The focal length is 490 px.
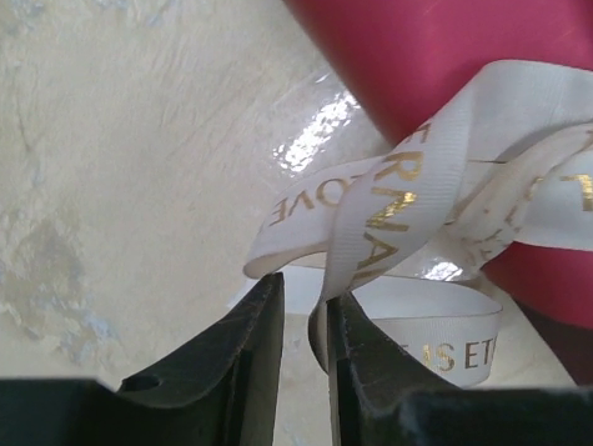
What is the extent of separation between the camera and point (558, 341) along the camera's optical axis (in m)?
0.139

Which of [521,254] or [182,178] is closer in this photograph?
[521,254]

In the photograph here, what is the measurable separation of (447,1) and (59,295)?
268 millimetres

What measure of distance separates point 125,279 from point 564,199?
23.1 centimetres

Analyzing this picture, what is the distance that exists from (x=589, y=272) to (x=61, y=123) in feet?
0.814

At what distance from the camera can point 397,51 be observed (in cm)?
12.9

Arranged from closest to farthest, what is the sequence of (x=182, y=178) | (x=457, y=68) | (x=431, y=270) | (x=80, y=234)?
(x=457, y=68) < (x=431, y=270) < (x=182, y=178) < (x=80, y=234)

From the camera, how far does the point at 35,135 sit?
10.45 inches

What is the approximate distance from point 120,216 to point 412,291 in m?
0.159

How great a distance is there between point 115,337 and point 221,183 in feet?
0.399

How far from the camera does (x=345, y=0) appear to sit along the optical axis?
13.0 cm

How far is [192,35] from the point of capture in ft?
0.720

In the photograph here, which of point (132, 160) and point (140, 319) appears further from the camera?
point (140, 319)

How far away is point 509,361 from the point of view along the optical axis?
0.216m

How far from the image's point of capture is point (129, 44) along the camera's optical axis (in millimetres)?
231

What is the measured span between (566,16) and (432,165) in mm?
50

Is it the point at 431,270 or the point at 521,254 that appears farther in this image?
the point at 431,270

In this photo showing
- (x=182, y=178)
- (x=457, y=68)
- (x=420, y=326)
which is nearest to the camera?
(x=457, y=68)

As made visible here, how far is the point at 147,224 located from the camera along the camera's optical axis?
25.9 centimetres

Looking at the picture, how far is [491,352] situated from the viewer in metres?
0.186

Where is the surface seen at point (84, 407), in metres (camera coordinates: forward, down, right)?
(0.034, 0.012, -0.014)

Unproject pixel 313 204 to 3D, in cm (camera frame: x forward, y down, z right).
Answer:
(14.1, -0.5, 0.5)

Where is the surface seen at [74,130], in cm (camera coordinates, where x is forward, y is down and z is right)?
(25.6, -4.8, -11.4)
